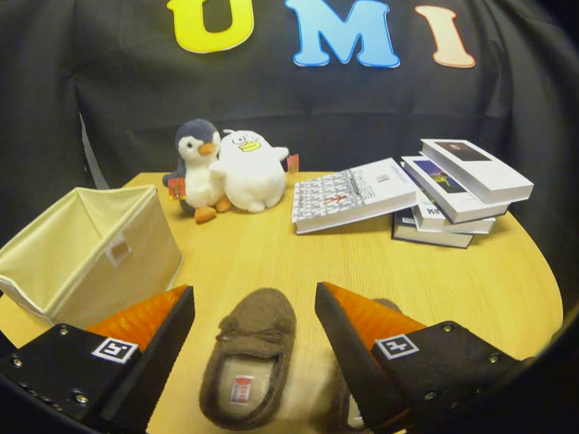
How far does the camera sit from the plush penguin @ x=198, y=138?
19 in.
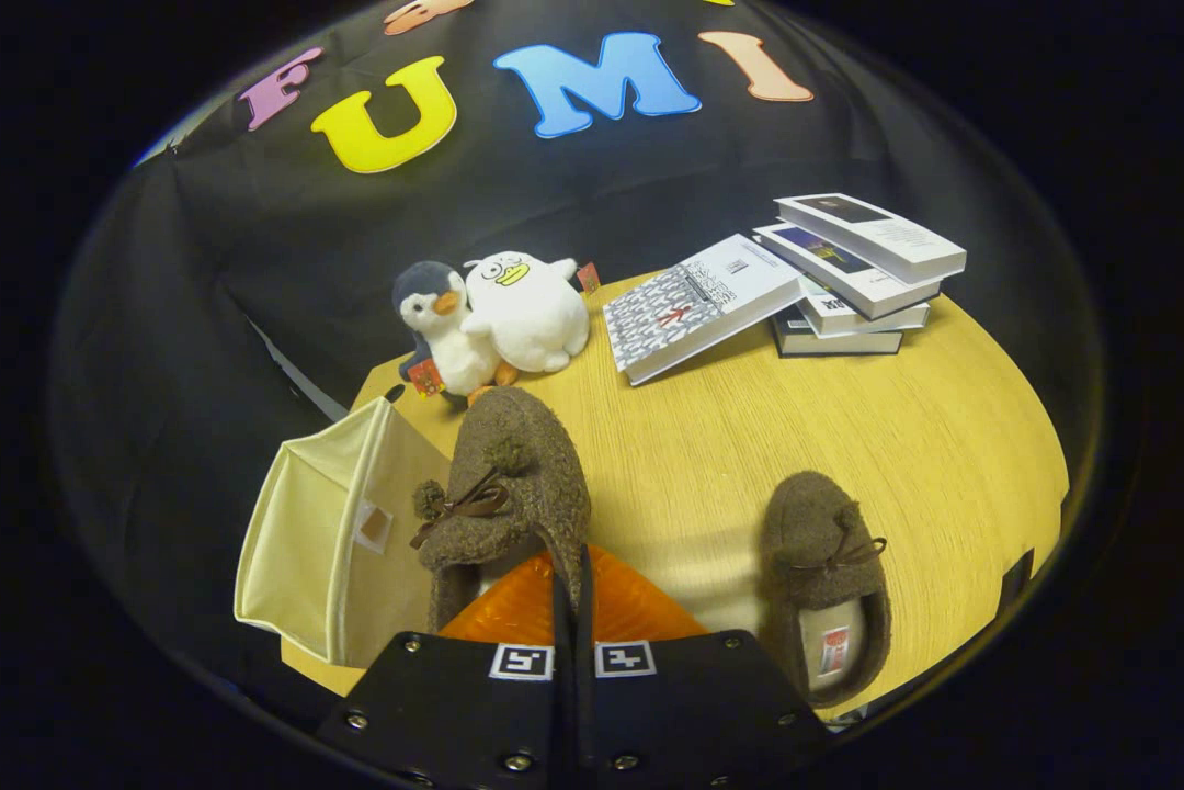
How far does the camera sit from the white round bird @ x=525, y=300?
17 in.
